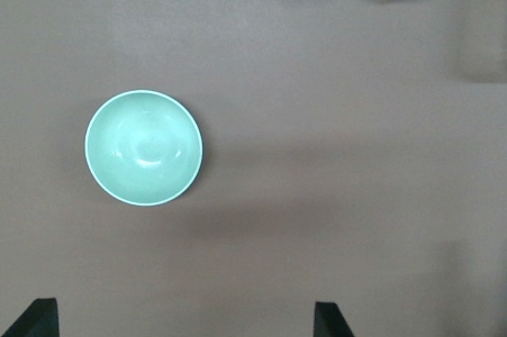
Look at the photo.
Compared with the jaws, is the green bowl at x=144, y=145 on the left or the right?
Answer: Left.
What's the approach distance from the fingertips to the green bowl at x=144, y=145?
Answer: 38.5 centimeters.
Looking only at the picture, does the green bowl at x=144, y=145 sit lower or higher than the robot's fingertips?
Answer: Higher.
